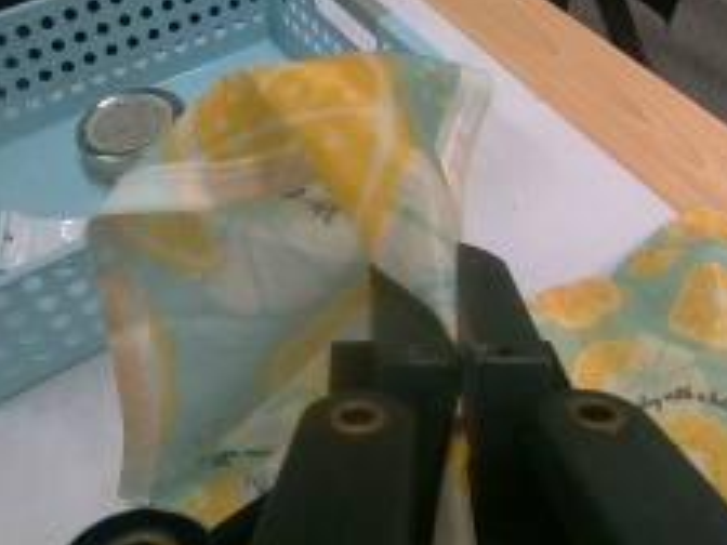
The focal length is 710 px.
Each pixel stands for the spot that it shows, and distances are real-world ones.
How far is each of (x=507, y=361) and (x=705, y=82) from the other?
1546mm

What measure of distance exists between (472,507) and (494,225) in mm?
323

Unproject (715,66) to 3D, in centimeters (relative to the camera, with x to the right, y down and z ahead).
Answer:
(72.8, -42.6, 144.1)

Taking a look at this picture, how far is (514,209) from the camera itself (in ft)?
1.31

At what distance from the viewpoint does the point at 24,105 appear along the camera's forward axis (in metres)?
0.45

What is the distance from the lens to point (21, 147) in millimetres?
457

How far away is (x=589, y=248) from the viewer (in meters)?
0.38

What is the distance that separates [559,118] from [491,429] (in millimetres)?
398

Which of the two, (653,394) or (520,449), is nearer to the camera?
(520,449)

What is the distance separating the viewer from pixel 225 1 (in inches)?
18.74

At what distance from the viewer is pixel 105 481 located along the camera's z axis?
317 mm

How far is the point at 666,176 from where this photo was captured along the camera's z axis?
0.43 metres

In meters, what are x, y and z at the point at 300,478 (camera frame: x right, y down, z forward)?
(-0.006, 0.018, 0.063)

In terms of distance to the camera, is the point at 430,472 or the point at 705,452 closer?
the point at 430,472

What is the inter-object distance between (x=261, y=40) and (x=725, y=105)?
1.17 m

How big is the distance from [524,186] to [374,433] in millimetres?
358

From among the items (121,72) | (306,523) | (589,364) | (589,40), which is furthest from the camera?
(589,40)

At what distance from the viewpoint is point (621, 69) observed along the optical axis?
0.50 meters

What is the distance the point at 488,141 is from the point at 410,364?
0.37m

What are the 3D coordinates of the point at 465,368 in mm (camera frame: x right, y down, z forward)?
(12, 11, 82)

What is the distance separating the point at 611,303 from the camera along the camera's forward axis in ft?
1.06

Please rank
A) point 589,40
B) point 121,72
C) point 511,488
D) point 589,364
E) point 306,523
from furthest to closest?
point 589,40
point 121,72
point 589,364
point 511,488
point 306,523

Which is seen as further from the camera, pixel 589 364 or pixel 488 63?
pixel 488 63
